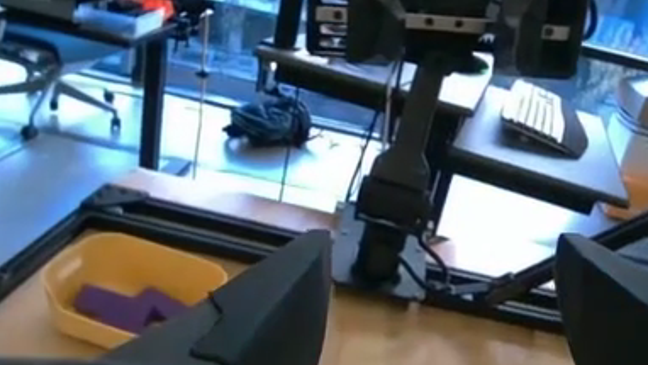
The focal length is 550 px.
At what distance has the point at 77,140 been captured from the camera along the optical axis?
10.173 feet

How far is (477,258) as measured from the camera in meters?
0.775

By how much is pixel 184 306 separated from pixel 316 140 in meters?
2.848

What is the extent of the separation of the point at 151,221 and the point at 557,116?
1008 mm

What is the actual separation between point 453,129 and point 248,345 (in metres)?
1.029

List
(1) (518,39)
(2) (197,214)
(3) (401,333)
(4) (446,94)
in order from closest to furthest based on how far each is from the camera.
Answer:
(1) (518,39) → (3) (401,333) → (2) (197,214) → (4) (446,94)

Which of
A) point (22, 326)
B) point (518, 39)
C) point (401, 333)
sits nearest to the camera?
point (518, 39)

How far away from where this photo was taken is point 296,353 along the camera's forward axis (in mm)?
85

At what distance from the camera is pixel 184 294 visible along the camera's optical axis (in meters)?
0.609

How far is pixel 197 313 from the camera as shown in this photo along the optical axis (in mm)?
73

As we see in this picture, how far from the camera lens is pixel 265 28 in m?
3.426

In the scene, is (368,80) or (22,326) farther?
(368,80)

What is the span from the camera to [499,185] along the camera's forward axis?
3.384ft

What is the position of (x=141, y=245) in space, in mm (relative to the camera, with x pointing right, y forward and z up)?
(-192, 618, -66)

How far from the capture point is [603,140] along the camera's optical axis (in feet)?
4.187

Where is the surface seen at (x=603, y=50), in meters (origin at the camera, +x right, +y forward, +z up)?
(1.768, 3.244, 0.839)

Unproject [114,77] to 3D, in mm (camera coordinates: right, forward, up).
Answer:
(-1283, 3567, 658)

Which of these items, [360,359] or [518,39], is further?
[360,359]

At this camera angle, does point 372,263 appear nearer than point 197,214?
Yes

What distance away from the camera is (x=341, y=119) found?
3483 millimetres

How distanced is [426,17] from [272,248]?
409mm

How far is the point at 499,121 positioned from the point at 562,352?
670 mm

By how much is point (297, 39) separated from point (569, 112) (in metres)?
0.749
